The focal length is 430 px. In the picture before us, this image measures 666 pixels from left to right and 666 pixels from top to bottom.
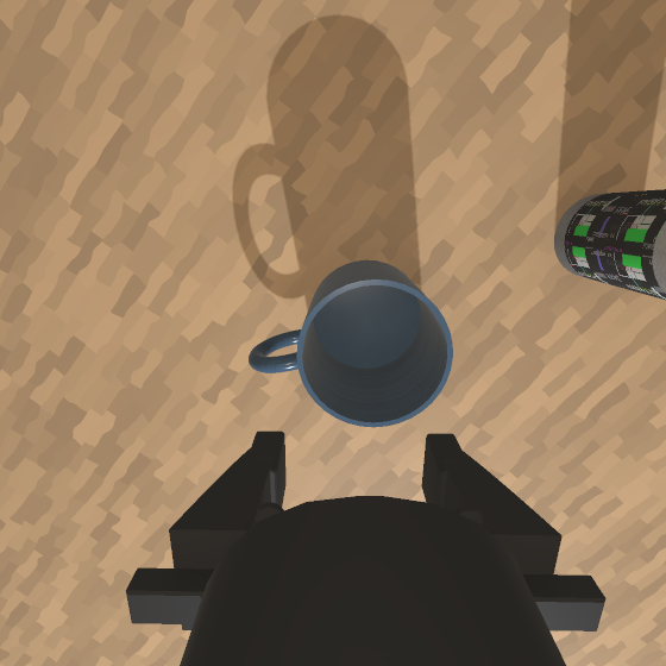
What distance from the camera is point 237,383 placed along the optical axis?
0.34 m

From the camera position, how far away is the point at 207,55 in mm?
277

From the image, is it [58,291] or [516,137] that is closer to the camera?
[516,137]

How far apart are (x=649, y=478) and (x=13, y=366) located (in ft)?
1.71

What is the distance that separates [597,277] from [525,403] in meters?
0.11

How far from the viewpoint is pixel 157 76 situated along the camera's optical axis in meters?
0.28

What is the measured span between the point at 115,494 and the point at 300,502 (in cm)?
15.9

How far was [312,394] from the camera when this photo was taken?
24.1cm

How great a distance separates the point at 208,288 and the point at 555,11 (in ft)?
0.95

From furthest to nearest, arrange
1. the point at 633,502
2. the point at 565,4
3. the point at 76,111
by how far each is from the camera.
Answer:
the point at 633,502 → the point at 76,111 → the point at 565,4

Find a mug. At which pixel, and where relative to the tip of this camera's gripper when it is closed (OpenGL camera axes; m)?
[366,346], offset (0.019, 0.027, -0.198)

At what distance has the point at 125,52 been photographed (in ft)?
0.91

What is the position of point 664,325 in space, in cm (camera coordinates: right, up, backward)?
(24.5, 0.6, -31.8)

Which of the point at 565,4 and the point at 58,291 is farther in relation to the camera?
the point at 58,291

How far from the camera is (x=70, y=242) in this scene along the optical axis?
0.31 meters

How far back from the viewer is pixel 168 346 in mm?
332

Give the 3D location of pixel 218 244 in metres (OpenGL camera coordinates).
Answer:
(-0.083, 0.064, -0.310)

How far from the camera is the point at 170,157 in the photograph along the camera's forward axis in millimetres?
295
